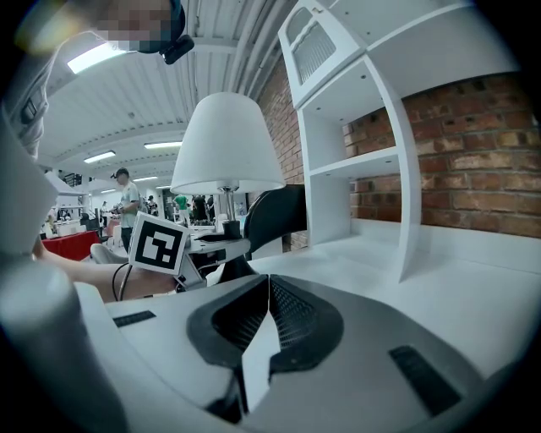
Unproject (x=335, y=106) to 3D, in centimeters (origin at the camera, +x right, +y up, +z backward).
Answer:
(21.1, 36.2, -32.1)

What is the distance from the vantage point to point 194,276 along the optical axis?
15.0cm

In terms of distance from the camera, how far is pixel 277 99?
3.309ft

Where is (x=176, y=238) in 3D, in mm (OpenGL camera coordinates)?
(-119, -29, -137)

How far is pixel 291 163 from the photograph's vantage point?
981 mm

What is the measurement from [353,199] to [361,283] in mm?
453

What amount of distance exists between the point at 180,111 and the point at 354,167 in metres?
3.153

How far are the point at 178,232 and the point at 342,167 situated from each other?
35.4 centimetres

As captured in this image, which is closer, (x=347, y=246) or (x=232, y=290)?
(x=232, y=290)

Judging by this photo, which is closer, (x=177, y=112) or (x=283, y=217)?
(x=283, y=217)

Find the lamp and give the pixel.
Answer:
[226, 139]

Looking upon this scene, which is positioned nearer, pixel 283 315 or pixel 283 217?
pixel 283 315

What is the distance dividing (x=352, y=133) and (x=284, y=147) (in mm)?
655

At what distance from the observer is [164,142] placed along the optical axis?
221.3 centimetres

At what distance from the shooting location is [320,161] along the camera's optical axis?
0.395 metres

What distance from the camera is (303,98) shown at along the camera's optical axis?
32.2 cm

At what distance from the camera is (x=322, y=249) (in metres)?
0.382

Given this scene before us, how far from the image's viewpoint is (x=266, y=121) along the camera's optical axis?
4.250ft
